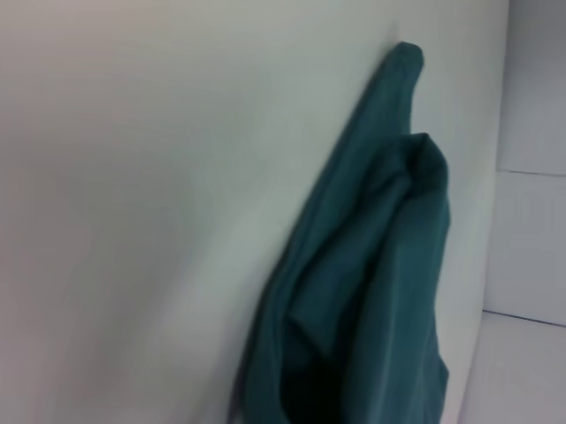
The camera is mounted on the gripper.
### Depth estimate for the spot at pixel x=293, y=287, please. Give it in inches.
8.3 inches

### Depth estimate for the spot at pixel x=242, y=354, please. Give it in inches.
7.4 inches

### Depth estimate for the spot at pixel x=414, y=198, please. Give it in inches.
10.8 inches

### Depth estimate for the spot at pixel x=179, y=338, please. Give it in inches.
6.0 inches

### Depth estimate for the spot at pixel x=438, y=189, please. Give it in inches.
10.8 inches

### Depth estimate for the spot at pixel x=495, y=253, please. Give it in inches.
43.9 inches

